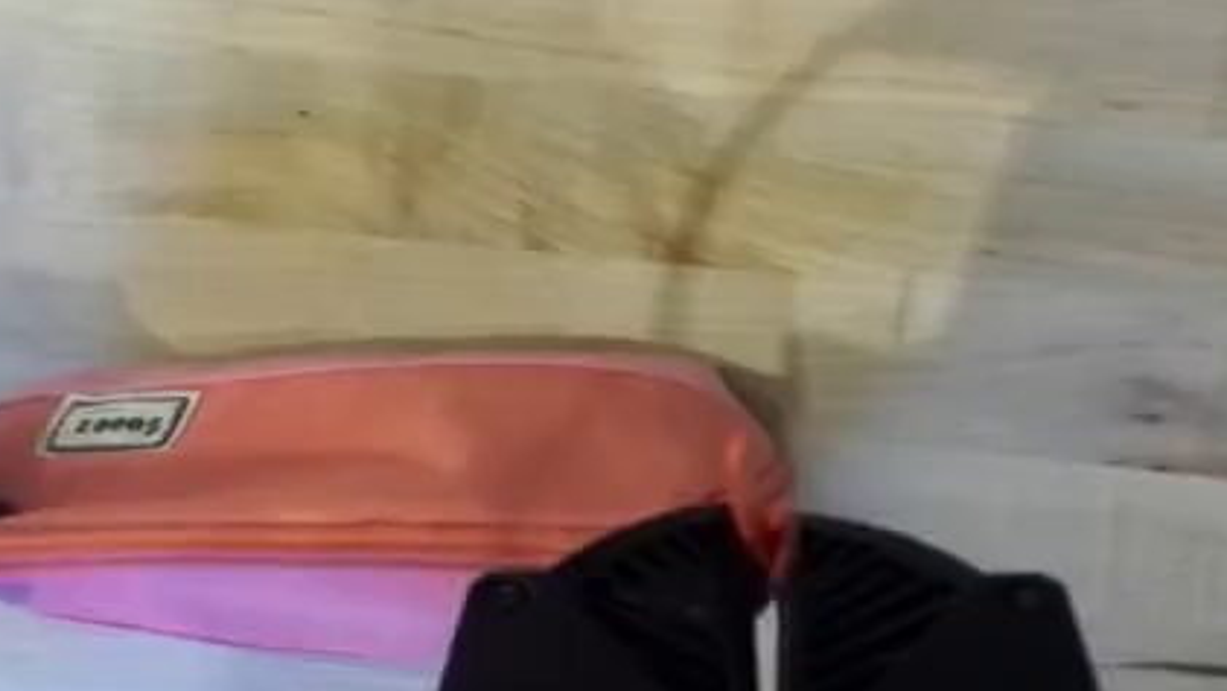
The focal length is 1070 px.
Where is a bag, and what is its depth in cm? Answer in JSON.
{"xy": [365, 465], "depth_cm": 23.6}
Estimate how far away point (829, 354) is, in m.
0.30
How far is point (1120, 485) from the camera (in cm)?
30.1
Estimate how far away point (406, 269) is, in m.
0.31
